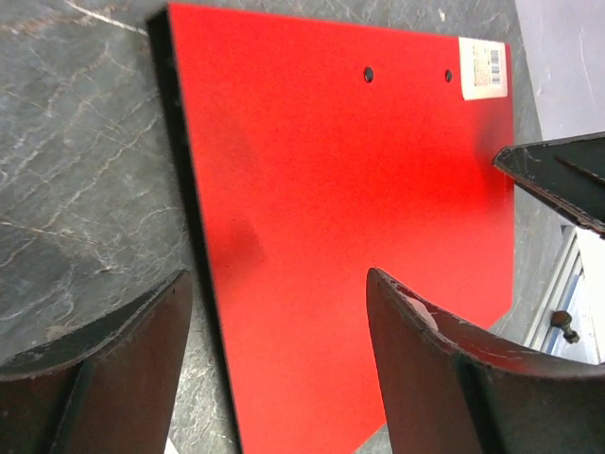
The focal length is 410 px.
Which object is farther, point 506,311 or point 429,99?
point 506,311

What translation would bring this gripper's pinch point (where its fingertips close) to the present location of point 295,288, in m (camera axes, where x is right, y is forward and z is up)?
(0.006, 0.049, -0.011)

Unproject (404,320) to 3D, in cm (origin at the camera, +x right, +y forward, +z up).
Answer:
(2.5, 10.3, -2.3)

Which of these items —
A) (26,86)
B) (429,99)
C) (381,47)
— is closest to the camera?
(26,86)

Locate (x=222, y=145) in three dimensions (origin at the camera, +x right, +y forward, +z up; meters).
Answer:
(-0.033, 0.166, 0.034)

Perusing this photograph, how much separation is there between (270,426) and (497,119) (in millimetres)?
289

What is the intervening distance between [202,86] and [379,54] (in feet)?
0.386

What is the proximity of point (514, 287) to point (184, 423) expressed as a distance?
0.357 meters

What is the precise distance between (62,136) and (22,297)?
0.178ft

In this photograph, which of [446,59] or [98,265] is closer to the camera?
[98,265]

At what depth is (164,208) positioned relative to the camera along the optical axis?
0.158 metres

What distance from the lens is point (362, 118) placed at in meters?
0.224

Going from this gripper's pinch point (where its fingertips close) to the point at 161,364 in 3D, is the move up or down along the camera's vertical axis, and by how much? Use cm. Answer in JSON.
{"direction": "down", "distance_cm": 1.8}

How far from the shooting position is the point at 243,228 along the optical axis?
17.5 cm

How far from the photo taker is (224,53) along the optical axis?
0.541ft

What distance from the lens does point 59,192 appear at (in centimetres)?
13.2

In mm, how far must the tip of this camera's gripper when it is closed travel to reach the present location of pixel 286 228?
47

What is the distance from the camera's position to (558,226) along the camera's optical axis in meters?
0.504

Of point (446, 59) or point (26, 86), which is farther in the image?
point (446, 59)

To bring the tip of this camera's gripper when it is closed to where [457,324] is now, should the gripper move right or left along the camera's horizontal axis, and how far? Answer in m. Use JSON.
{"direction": "right", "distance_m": 0.044}

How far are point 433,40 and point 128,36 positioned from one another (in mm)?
197

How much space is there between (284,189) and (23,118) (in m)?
0.104

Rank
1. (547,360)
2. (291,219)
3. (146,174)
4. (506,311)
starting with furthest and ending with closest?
(506,311)
(291,219)
(146,174)
(547,360)

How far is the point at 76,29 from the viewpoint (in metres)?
0.135

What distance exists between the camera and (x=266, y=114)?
0.180 m

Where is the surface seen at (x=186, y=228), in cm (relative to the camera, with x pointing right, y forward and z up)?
(-4.8, 16.5, -0.1)

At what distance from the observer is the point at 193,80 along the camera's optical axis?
15.7 cm
